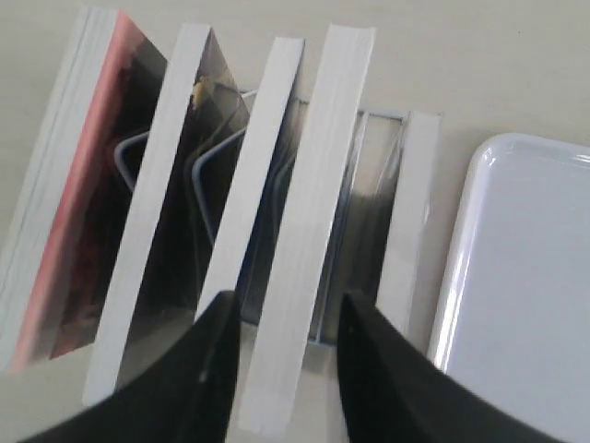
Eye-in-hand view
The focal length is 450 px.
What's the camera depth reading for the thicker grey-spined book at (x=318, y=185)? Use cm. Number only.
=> 16
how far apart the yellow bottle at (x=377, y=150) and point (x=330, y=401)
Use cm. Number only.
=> can't see any yellow bottle
